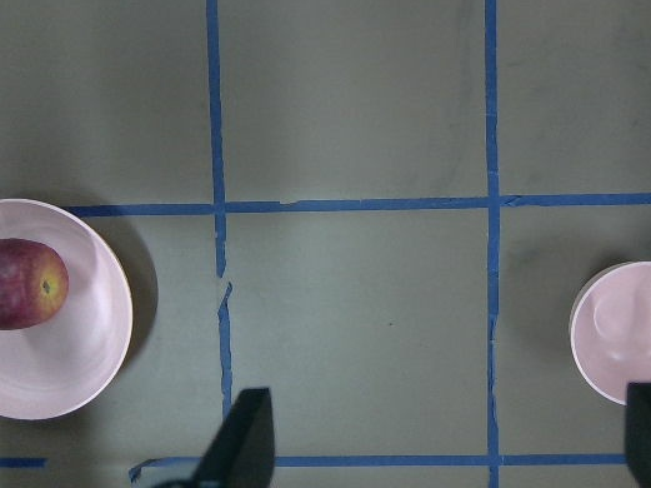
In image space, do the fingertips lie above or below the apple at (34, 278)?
Below
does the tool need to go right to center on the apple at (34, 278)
No
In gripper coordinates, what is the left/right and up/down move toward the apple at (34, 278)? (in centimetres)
Left: 30.7 cm and down: 4.4 cm
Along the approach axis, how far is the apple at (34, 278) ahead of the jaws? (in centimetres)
29.2 cm
